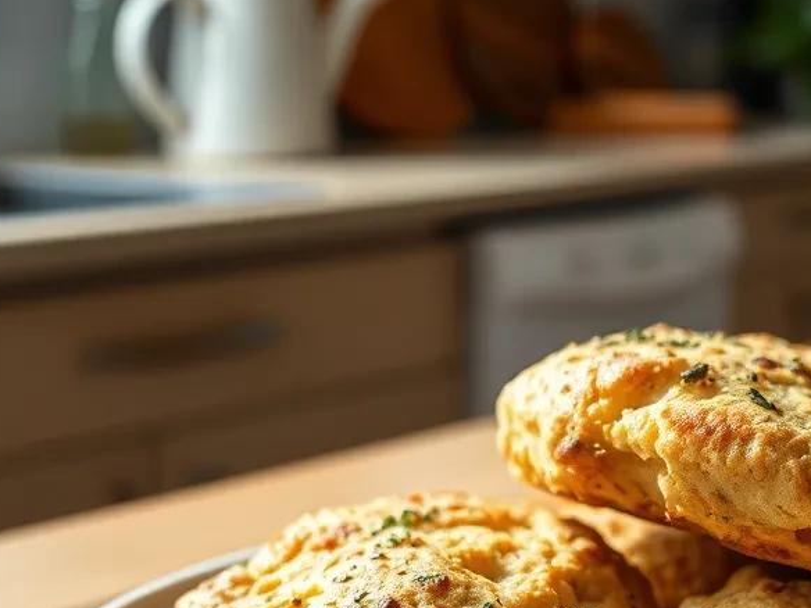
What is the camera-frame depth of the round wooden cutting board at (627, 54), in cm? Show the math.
Edge pixels: (575, 54), (662, 54)
True size parallel to the image plane ≈ 18.6 cm
Size in the image = 662 − 575 = 87 px
Focal length ≈ 1740 px
Depth = focal length × true size / size in the image = 1740 × 18.6 / 87 = 372.0 cm
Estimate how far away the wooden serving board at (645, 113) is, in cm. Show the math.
Edge pixels: (552, 113), (739, 113)
True size parallel to the image plane ≈ 35.8 cm
Size in the image = 739 − 552 = 187 px
Depth = focal length × true size / size in the image = 1740 × 35.8 / 187 = 333.1 cm
